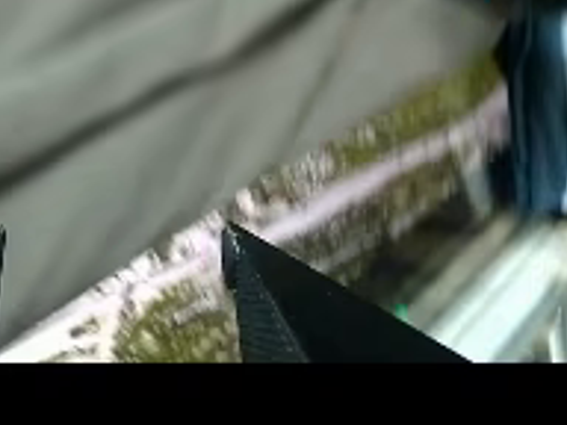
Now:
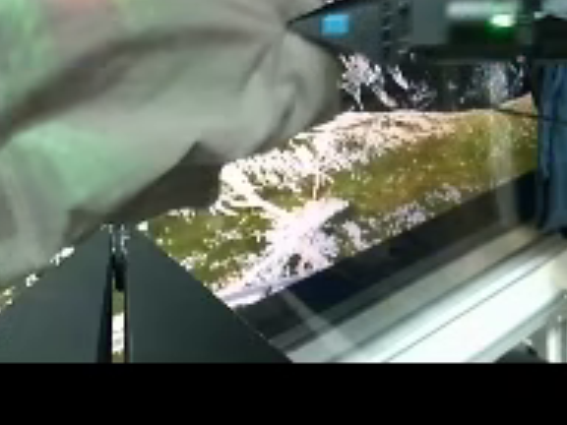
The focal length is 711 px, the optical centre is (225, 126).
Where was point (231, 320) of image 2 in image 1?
on the gripper
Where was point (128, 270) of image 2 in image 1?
on the gripper
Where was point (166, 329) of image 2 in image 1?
on the gripper
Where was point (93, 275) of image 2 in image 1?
on the gripper
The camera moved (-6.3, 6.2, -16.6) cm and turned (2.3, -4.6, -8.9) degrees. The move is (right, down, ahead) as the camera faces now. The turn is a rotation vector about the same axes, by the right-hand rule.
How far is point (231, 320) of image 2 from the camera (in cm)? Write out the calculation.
Match in image 1: it moves with the camera, so can't triangulate
Estimated depth ≈ 11.3 cm
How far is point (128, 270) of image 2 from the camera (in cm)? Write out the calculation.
Match in image 1: it moves with the camera, so can't triangulate
Estimated depth ≈ 13.3 cm
